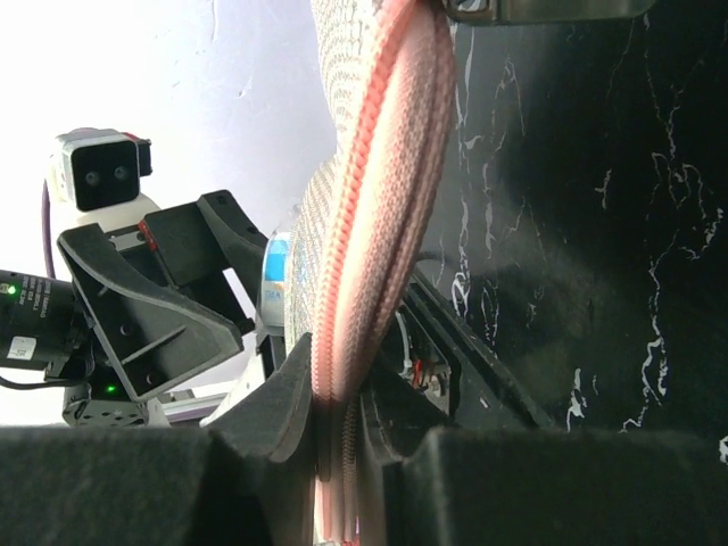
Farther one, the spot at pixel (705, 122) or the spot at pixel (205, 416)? spot at pixel (205, 416)
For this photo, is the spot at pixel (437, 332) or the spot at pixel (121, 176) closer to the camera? spot at pixel (121, 176)
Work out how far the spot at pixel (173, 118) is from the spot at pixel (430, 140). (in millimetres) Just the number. 650
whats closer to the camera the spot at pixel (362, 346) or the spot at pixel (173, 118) spot at pixel (362, 346)
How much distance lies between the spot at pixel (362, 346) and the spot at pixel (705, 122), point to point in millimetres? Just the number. 137
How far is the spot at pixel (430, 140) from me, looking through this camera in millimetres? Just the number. 70
